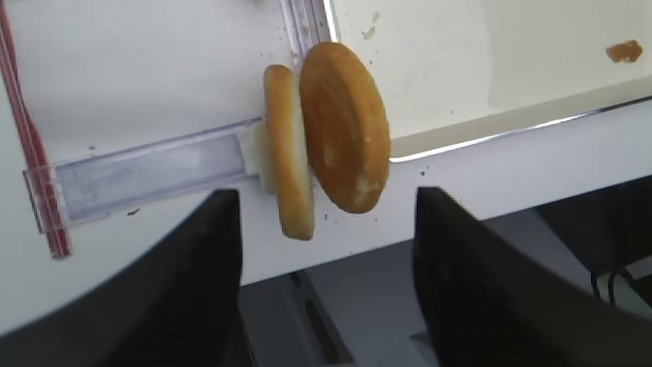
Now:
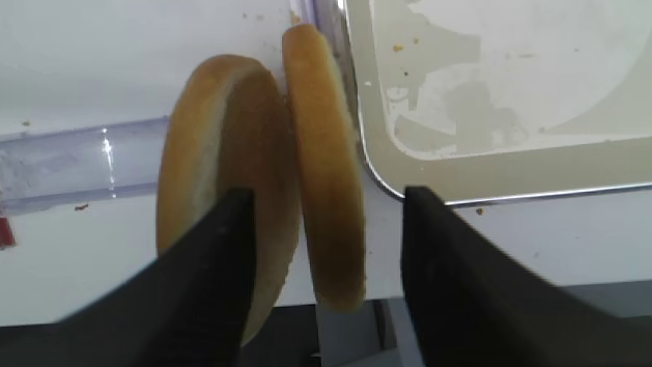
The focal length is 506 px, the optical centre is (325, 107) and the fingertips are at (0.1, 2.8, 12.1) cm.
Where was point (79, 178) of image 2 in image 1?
[134, 187]
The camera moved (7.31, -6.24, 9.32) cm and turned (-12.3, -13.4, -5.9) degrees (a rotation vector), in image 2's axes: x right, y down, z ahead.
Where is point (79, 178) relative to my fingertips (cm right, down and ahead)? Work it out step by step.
Match in image 1: (134, 187)
Lens distortion: small
With the camera's turn undone = (134, 187) rotated by (12.3, 13.4, 5.9) degrees = (260, 63)
Shift in x = 260 - 79 = 181 px
Pixels from centre = 260 - 325 = -65 px
Depth = (focal length * move right - pixels from centre * move ahead) / shift = (506 * 7.31 - (-65) * 9.32) / 181 = (3698.86 - (-605.8)) / 181 = 4304.66 / 181 = 23.8 cm
Right of the camera = (x - centre x) * depth / focal length = (79 - 325) * 23.8 / 506 = -11.6 cm
Down from the camera = (y - centre y) * depth / focal length = (178 - 107) * 23.8 / 506 = 3.3 cm
From the fingertips = (right, down, depth) - fingertips = (-11.6, 3.3, 23.8) - (0.1, 2.8, 12.1) = (-11.7, 0.5, 11.7) cm
Would closing now pinch that exact spot? no
